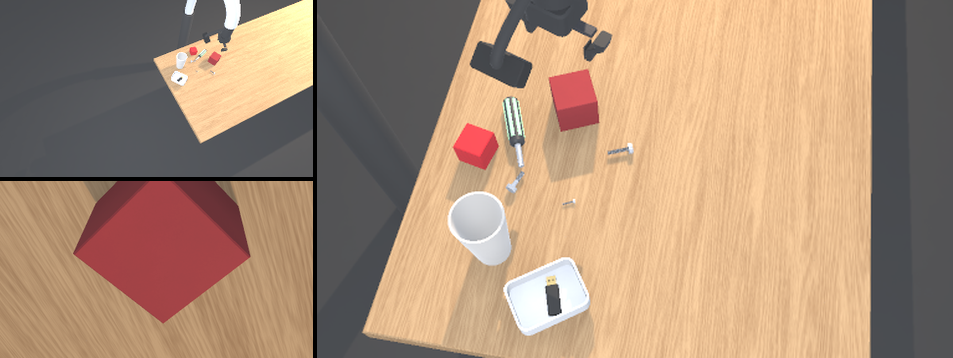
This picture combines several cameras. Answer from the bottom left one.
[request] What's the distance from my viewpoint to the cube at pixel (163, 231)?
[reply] 17.8 centimeters
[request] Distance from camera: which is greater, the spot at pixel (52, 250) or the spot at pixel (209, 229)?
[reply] The spot at pixel (52, 250)
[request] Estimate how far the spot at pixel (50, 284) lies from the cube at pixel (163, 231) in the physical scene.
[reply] 11.8 centimeters
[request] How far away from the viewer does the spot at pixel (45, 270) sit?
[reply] 26.3 centimeters
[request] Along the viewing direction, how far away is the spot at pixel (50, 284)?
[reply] 26.9 centimeters
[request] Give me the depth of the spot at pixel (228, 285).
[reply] 26.0 centimeters
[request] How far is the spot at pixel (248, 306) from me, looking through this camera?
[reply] 26.9 centimeters
